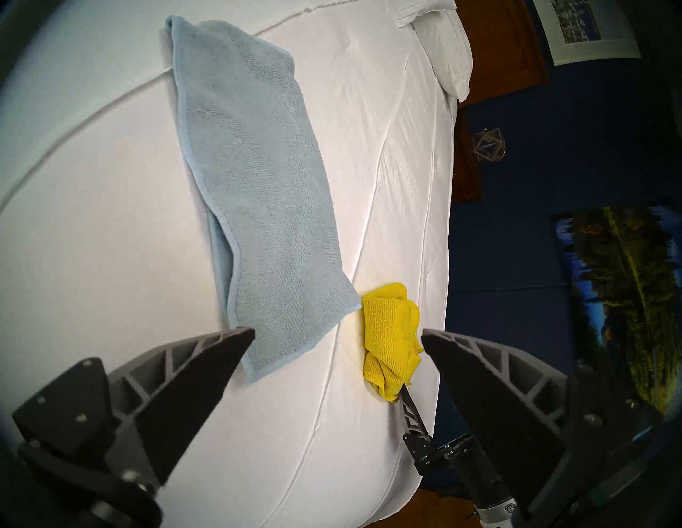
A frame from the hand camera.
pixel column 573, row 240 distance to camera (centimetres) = 117
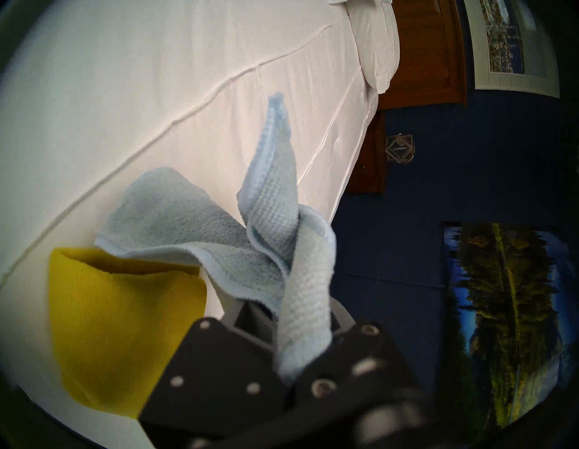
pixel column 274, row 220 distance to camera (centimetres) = 9
